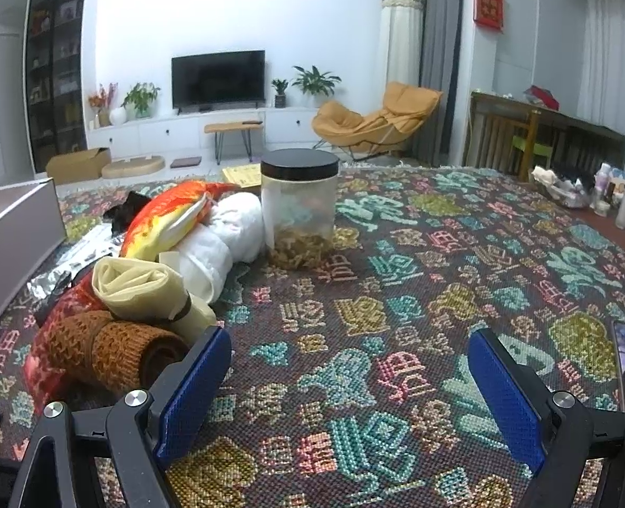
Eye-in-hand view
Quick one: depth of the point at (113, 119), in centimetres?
About 244.4 centimetres from the camera.
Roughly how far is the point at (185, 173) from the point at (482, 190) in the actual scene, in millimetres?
2232 millimetres
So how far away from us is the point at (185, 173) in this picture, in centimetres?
Roughly 233.1 centimetres.
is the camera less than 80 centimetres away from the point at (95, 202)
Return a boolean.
true
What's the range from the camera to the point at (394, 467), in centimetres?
I'd say 16.7 centimetres.
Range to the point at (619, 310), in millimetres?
Around 263 millimetres.
